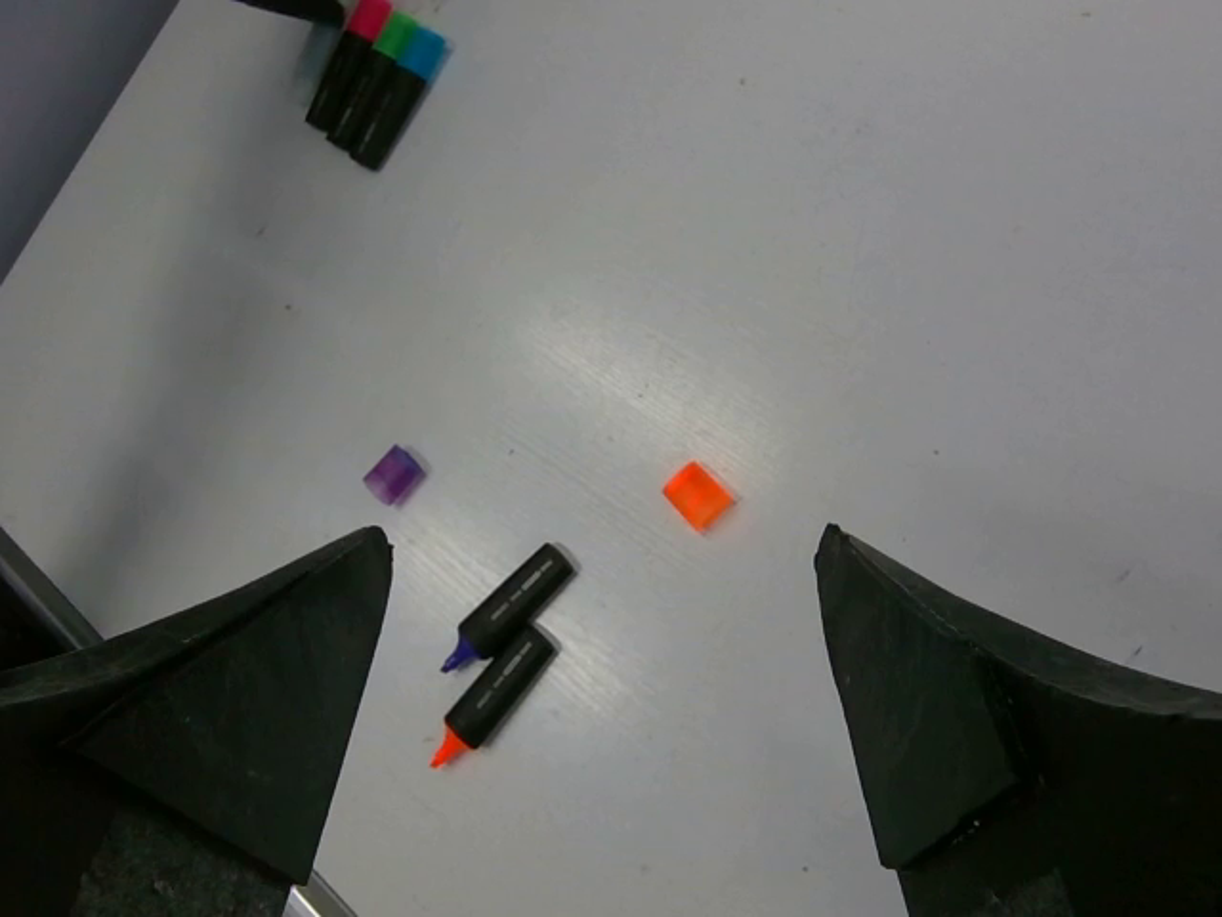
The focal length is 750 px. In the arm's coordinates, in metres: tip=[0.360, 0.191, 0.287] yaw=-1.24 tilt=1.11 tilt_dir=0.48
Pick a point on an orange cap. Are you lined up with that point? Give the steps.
Orange cap: pixel (694, 488)
Spot straight below the gripper: (769, 590)
Gap right in the picture ≈ -0.038 m
Gap up in the picture ≈ 0.056 m
Picture right, in the arm's axes = (cos(yaw), sin(yaw)) = (cos(-1.24), sin(-1.24)) = (0.325, -0.946)
Picture up, in the arm's axes = (-sin(yaw), cos(yaw)) = (0.946, 0.325)
Move = gap right × picture right + gap up × picture up = -0.038 × (0.325, -0.946) + 0.056 × (0.946, 0.325) = (0.041, 0.054) m
Goal = tip + move = (0.360, 0.191) + (0.041, 0.054) = (0.401, 0.245) m
Distance to move = √(0.041² + 0.054²) = 0.068 m
Lined up (within 0.02 m)? 0.068 ≥ 0.02, so no
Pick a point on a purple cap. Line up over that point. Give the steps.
Purple cap: pixel (392, 478)
Spot straight below the gripper: (769, 590)
Gap right in the picture ≈ -0.231 m
Gap up in the picture ≈ 0.071 m
Picture right, in the arm's axes = (cos(yaw), sin(yaw)) = (cos(-1.24), sin(-1.24)) = (0.325, -0.946)
Picture up, in the arm's axes = (-sin(yaw), cos(yaw)) = (0.946, 0.325)
Move = gap right × picture right + gap up × picture up = -0.231 × (0.325, -0.946) + 0.071 × (0.946, 0.325) = (-0.008, 0.242) m
Goal = tip + move = (0.360, 0.191) + (-0.008, 0.242) = (0.352, 0.433) m
Distance to move = √((-0.008)² + 0.242²) = 0.242 m
Already lined up (within 0.02 m)? 0.242 ≥ 0.02, so no
